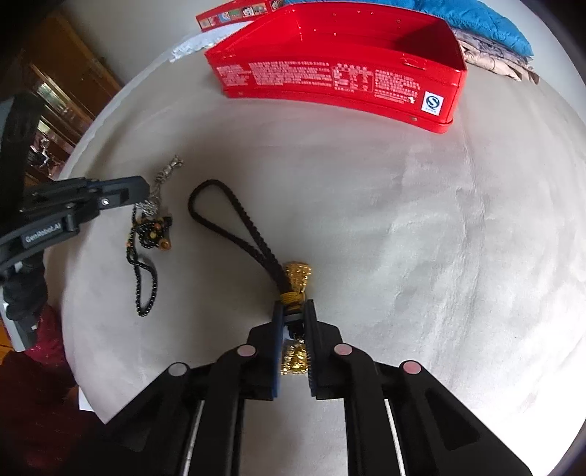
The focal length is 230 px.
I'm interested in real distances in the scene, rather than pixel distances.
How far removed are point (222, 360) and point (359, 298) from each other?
83 mm

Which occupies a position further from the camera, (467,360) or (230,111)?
(230,111)

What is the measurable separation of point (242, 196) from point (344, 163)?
0.259 feet

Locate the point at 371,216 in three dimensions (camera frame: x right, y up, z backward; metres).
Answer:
(0.050, 0.021, -0.136)

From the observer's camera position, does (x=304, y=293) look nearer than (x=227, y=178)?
Yes

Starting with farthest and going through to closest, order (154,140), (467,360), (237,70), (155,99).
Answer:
(155,99) → (154,140) → (237,70) → (467,360)

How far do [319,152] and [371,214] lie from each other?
0.209 ft

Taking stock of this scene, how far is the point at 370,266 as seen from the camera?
0.419 ft

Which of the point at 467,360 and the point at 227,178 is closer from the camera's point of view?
the point at 467,360

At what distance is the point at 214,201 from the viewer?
16.6 centimetres

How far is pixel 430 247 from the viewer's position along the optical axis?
4.82 inches

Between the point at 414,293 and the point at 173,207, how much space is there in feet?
0.645

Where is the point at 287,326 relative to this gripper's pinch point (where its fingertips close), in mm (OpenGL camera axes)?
(-4, -5, 13)

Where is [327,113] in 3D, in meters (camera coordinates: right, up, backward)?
(0.030, 0.121, -0.173)

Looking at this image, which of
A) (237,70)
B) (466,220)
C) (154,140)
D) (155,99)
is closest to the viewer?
(466,220)

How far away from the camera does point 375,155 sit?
0.150m

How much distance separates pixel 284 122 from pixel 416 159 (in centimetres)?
11.7

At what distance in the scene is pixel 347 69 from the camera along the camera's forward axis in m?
0.132

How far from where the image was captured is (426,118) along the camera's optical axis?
139mm

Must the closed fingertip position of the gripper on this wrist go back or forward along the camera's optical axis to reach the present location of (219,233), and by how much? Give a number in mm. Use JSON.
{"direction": "forward", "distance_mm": 24}

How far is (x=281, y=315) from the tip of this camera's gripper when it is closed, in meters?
0.025

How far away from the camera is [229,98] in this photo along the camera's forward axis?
0.706 ft

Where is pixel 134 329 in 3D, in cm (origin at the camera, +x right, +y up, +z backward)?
(-13.6, -6.9, -14.9)

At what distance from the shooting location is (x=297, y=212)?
148 millimetres

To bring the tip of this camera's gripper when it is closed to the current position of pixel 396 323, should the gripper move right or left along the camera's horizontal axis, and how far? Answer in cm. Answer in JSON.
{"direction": "right", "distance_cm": 5.8}

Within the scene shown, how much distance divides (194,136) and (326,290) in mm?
205

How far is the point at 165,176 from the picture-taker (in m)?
0.193
